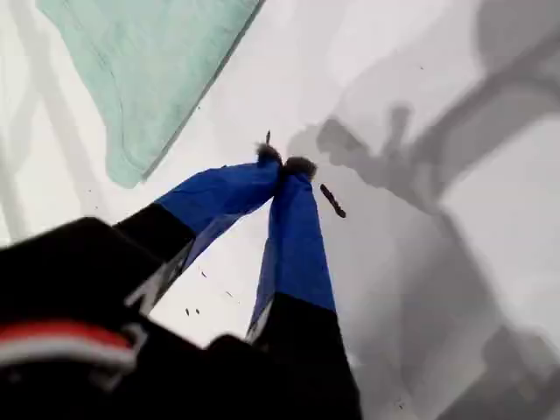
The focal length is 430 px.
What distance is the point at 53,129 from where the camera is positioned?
0.287m

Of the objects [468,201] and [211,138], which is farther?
[211,138]

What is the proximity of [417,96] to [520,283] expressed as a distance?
63 mm

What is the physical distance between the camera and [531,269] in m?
0.124

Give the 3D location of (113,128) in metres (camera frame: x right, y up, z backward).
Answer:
(-0.092, 0.046, -0.241)

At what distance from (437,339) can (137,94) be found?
0.582 feet

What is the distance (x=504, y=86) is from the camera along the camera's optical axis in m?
0.119

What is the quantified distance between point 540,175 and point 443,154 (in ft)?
0.086

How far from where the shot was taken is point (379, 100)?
5.55 inches

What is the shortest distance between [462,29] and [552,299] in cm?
8.1

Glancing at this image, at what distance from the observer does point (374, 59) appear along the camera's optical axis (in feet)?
0.457

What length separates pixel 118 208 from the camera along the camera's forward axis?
256mm

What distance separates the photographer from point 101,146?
0.836 feet

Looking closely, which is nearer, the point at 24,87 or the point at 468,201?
the point at 468,201

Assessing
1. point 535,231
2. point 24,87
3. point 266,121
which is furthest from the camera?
point 24,87

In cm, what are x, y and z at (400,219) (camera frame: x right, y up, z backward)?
(4.2, -0.3, -14.5)

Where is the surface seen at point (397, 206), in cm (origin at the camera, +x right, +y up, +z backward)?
(4.1, 0.1, -14.5)

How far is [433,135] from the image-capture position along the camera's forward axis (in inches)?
5.23

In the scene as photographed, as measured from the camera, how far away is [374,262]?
0.509ft

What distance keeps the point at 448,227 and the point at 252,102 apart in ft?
0.292

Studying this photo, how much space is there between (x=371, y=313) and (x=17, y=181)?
1.026ft

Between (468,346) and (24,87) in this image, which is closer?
(468,346)

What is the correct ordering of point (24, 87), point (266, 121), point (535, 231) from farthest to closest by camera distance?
1. point (24, 87)
2. point (266, 121)
3. point (535, 231)
